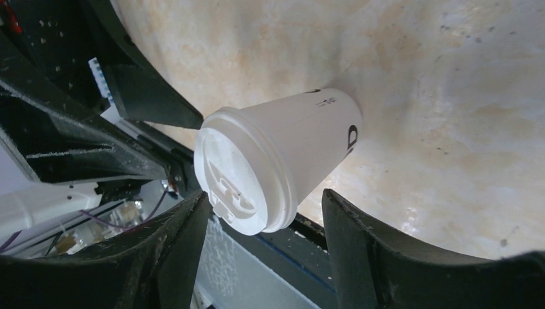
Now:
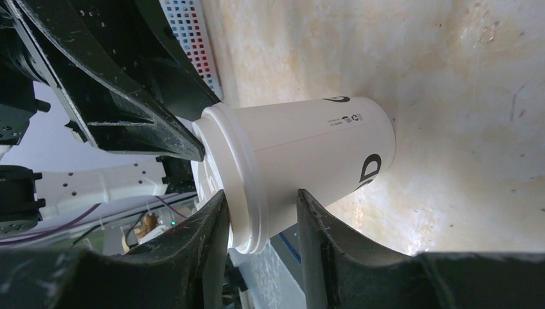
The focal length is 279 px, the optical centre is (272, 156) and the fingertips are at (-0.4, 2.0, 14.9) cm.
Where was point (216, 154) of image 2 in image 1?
[239, 146]
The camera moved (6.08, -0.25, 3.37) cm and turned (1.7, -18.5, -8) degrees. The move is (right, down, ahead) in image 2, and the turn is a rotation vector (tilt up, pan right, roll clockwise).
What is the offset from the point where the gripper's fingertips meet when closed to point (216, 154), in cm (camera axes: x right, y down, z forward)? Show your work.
In image 1: (239, 146)
Lens distortion: small
Without the rotation = (239, 146) rotated by (-1.7, 18.5, 8) degrees = (331, 156)
Parallax in x = 331 − 216 = 115 px
Pixels from centre = 331 − 272 = 59 px
Depth = (focal length × move right − pixels from centre × move ahead) ÷ parallax = (279 × 6.08 − 59 × 3.37) ÷ 115 = (1696.32 − 198.83) ÷ 115 = 1497.49 ÷ 115 = 13.0 cm
Right of the camera = (x − centre x) × depth ÷ focal length = (216 − 272) × 13.0 ÷ 279 = -2.6 cm
Down from the camera = (y − centre y) × depth ÷ focal length = (154 − 156) × 13.0 ÷ 279 = -0.1 cm
From the fingertips = (right, down, depth) − fingertips = (-2.6, -0.1, 13.0) − (-0.4, 2.0, 14.9) = (-2.2, -2.1, -1.9) cm
Is that point where the fingertips would close? no
